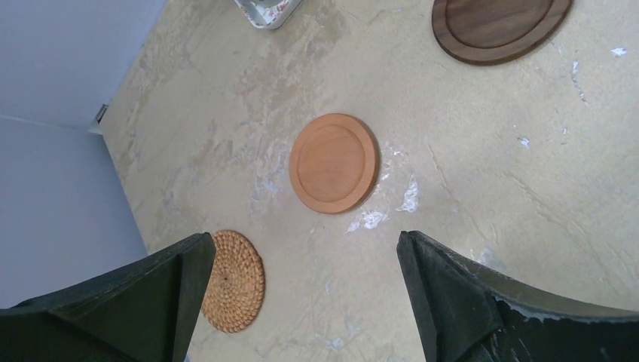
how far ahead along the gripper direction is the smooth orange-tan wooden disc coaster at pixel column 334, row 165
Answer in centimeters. approximately 12.4 centimeters
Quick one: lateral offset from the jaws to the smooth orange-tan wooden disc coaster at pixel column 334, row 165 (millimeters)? 16 millimeters to the right
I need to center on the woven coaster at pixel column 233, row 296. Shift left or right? left
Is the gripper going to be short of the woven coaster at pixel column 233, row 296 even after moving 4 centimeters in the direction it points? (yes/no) yes
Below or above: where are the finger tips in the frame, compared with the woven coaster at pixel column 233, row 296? above
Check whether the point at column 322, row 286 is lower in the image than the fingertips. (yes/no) yes
